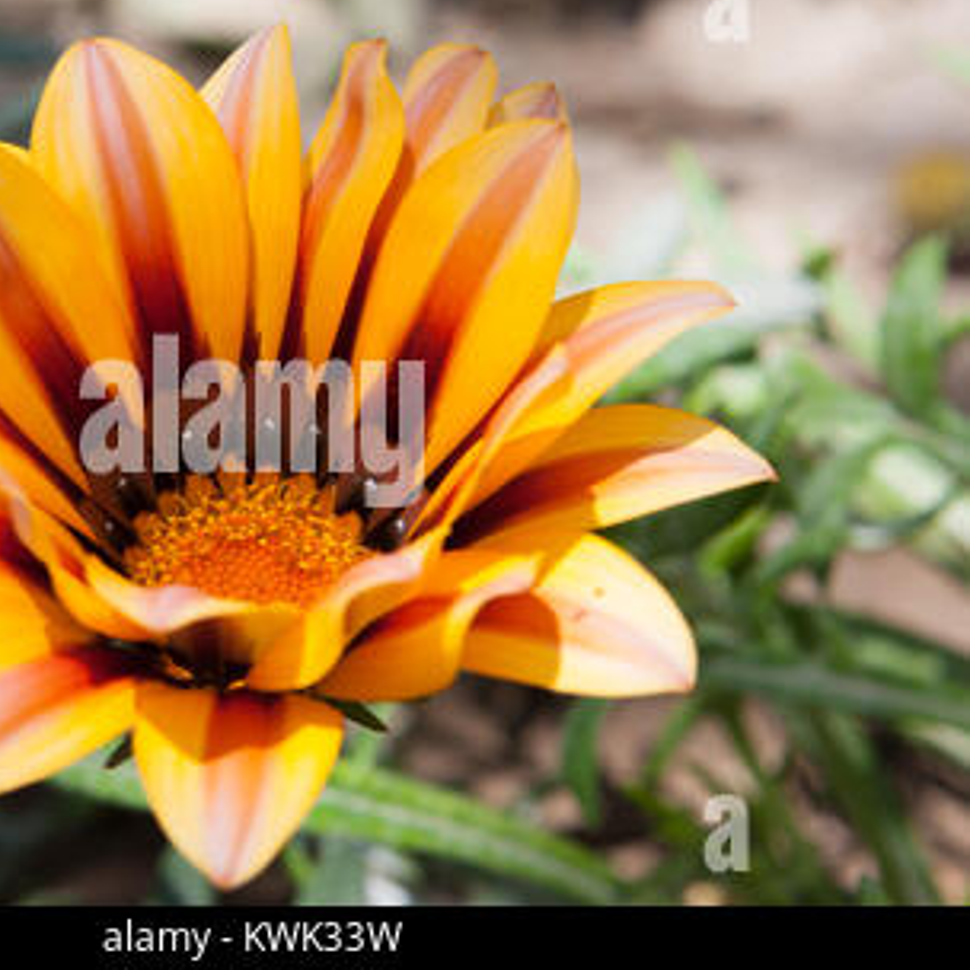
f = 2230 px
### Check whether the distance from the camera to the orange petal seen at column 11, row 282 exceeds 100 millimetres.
yes

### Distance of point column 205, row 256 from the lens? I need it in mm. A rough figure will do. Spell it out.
one hundred sixty-eight millimetres

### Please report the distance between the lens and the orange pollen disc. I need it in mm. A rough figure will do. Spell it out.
one hundred eighty-two millimetres

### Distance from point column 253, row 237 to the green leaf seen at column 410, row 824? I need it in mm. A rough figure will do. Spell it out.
fifty-six millimetres

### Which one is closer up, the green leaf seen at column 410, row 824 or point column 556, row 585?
point column 556, row 585

